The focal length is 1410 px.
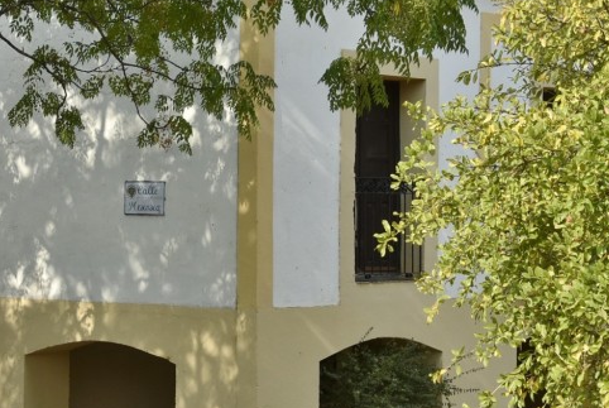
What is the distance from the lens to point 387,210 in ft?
44.4

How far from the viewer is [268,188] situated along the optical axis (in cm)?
1219

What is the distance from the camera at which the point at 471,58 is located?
14.0 metres

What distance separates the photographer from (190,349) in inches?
485

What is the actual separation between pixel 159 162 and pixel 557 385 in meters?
7.13

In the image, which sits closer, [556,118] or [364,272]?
[556,118]

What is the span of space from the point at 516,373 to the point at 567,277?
0.49 m

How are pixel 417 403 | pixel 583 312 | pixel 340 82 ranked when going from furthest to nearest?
pixel 417 403 → pixel 340 82 → pixel 583 312

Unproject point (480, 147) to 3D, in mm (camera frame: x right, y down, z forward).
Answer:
(828, -267, 6622)

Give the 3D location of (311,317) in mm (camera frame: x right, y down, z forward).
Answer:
(62, 1016, 12584)

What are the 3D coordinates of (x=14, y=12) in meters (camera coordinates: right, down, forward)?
(-2.53, -1.67, 12.20)

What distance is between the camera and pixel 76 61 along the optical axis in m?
12.7

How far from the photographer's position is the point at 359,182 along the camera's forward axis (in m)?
13.6

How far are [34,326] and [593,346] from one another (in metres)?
8.20

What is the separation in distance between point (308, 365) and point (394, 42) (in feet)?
10.0

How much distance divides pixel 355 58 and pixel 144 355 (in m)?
5.23

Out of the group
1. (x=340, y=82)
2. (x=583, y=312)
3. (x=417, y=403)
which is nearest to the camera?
(x=583, y=312)

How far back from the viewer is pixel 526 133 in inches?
248

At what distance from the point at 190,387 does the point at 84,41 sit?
327 cm

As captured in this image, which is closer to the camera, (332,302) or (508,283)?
(508,283)

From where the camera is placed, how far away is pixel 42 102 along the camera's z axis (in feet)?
41.4

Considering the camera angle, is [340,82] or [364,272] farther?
[364,272]

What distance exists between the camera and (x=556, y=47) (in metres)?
7.11
